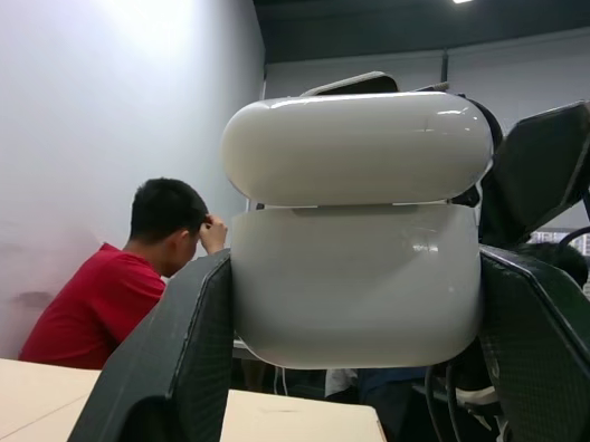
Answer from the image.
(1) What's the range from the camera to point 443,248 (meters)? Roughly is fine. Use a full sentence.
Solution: The camera is separated from point 443,248 by 0.09 meters.
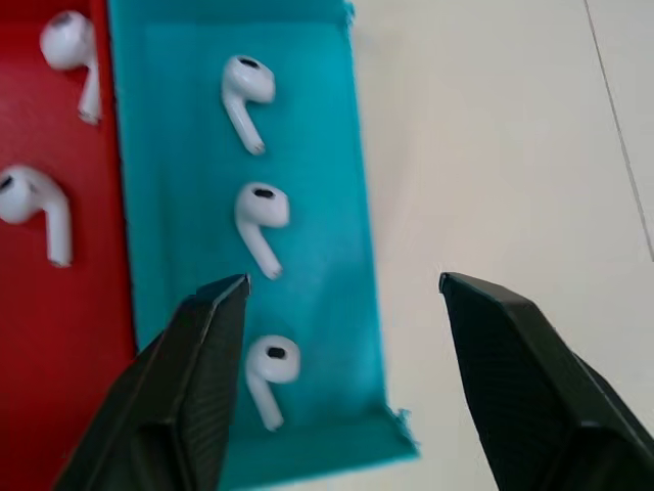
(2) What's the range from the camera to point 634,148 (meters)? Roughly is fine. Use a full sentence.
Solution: The camera is separated from point 634,148 by 0.20 meters.
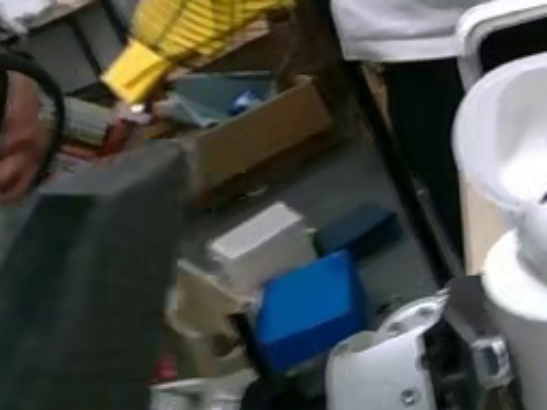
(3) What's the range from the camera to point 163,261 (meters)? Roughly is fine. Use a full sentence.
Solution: The camera is separated from point 163,261 by 0.10 meters.
